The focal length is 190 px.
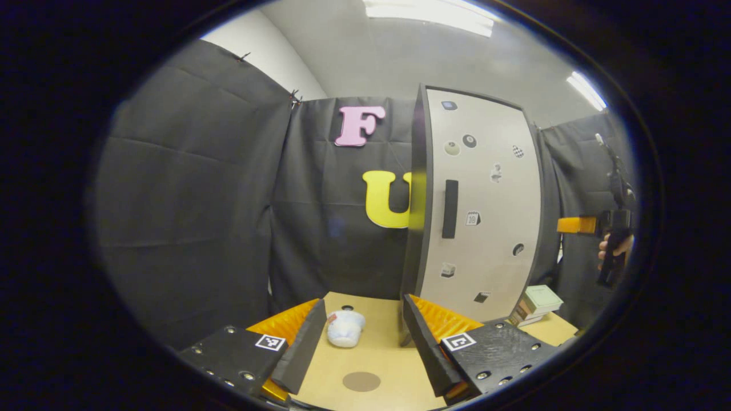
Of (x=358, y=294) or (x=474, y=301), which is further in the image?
(x=358, y=294)

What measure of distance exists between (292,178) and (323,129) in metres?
0.399

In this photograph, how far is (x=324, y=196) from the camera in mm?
977

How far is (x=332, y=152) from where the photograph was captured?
1.004 m

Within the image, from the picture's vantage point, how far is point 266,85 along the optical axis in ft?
2.484

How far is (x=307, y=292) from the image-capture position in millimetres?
959

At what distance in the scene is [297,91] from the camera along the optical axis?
1.103 metres

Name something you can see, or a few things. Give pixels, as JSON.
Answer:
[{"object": "worktop", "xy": [377, 354]}]

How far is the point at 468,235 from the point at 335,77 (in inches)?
109.47

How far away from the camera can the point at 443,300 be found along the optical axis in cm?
37.9

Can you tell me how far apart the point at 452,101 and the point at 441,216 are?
0.351 meters

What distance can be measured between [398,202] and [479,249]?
577 mm

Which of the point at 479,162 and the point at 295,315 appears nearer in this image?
the point at 295,315

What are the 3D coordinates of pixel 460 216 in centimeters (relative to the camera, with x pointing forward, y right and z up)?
(36.7, 21.4, -2.0)

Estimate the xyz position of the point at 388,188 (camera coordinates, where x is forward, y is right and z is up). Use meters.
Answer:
(0.927, 0.120, 0.117)

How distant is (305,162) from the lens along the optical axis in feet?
3.324

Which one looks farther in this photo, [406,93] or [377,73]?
[406,93]

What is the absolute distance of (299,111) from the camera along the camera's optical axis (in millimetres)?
1062
